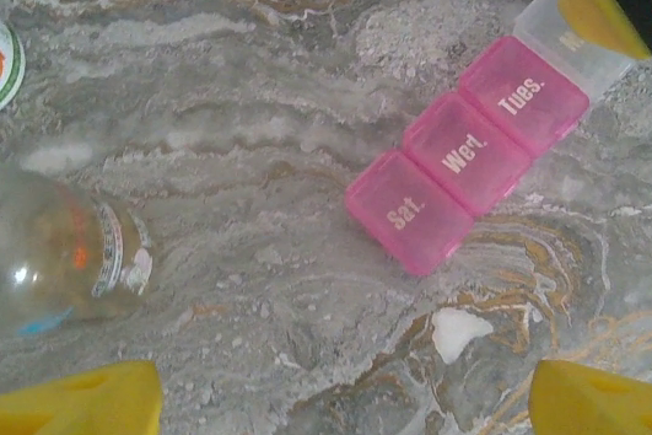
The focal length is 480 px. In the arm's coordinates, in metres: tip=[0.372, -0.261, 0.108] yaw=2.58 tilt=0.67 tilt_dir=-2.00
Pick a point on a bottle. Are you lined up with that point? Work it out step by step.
Bottle: pixel (38, 252)
Spot straight below the gripper: (370, 352)
Error right in the picture ≈ -0.084 m
Error up in the picture ≈ 0.030 m
Picture right, in the arm's axes = (cos(yaw), sin(yaw)) = (cos(2.58), sin(2.58)) = (-0.846, 0.533)
Picture up, in the arm's axes = (-sin(yaw), cos(yaw)) = (-0.533, -0.846)
Move = error right · picture right + error up · picture up = -0.084 · (-0.846, 0.533) + 0.030 · (-0.533, -0.846) = (0.055, -0.070) m
New position = tip + move = (0.372, -0.261) + (0.055, -0.070) = (0.427, -0.331) m
Distance to move = √(0.055² + (-0.070)²) = 0.089 m
Lined up (within 0.02 m)? 0.089 ≥ 0.02, so no
